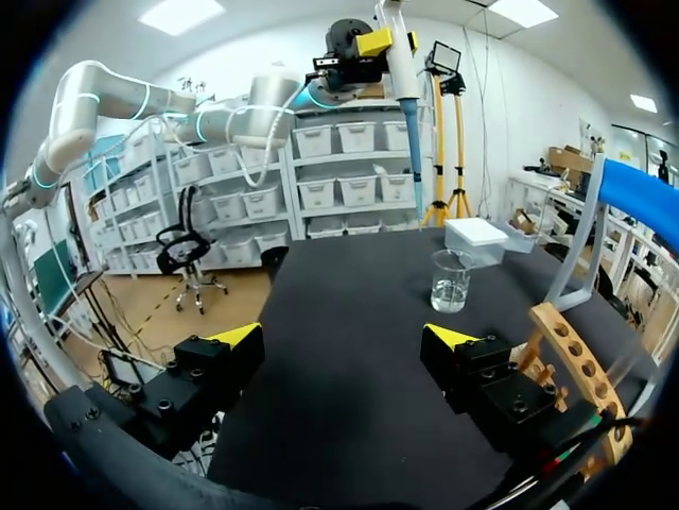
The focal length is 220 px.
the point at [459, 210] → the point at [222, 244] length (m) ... 2.2
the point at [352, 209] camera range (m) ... 1.8
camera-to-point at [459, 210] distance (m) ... 1.8
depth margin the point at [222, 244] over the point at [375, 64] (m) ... 1.6
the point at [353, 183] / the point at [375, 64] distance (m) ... 1.4
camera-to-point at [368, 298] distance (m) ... 0.4
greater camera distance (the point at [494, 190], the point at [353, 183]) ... point at [494, 190]
